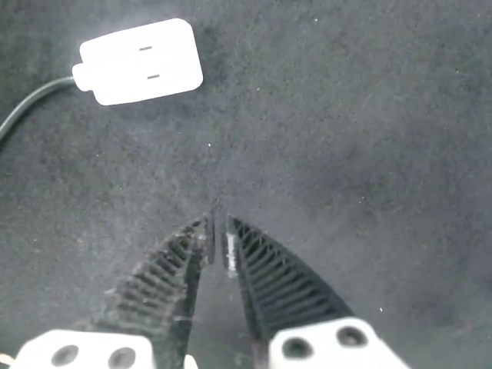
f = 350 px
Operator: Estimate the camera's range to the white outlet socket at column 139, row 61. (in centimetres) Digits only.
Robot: 15.5
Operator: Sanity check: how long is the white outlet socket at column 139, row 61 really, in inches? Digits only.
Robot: 2.3
